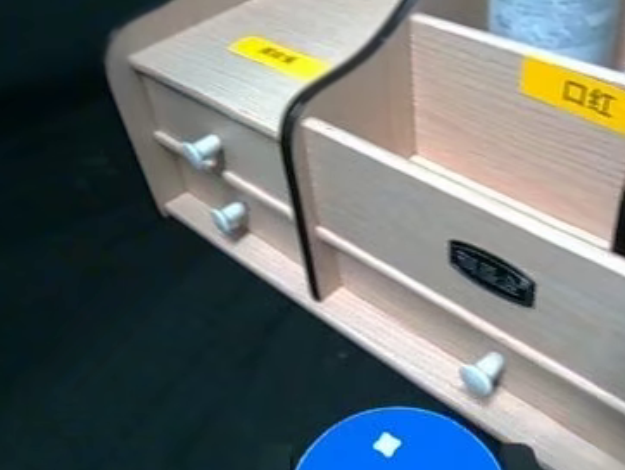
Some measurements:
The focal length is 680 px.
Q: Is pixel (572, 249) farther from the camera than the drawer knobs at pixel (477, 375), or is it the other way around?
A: The drawer knobs at pixel (477, 375).
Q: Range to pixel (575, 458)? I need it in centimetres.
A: 21.0 centimetres.
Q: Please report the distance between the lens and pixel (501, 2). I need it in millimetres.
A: 223 millimetres.
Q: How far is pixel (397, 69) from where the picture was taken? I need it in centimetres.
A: 24.9 centimetres.
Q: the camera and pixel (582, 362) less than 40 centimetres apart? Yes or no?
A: Yes.
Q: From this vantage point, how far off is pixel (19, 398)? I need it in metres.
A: 0.273 metres.
